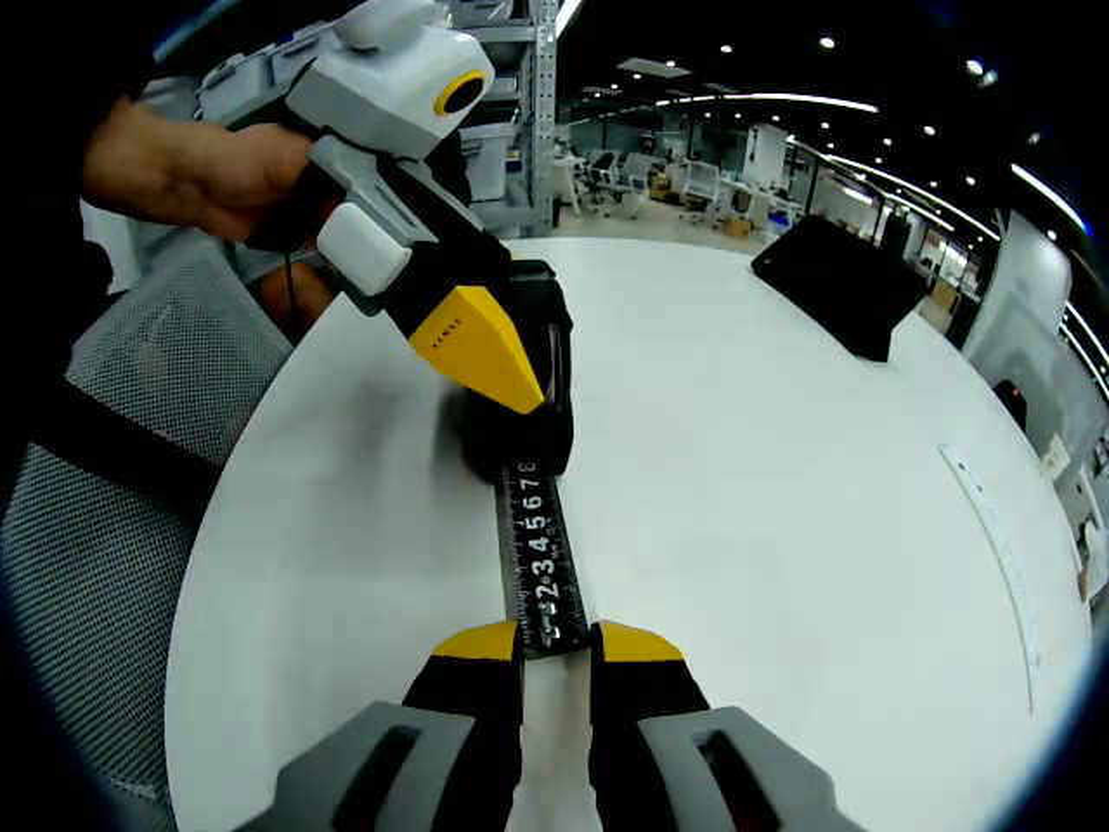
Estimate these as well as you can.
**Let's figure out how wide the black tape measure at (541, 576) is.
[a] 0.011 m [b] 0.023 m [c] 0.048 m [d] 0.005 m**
b

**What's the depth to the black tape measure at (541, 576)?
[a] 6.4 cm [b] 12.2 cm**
b

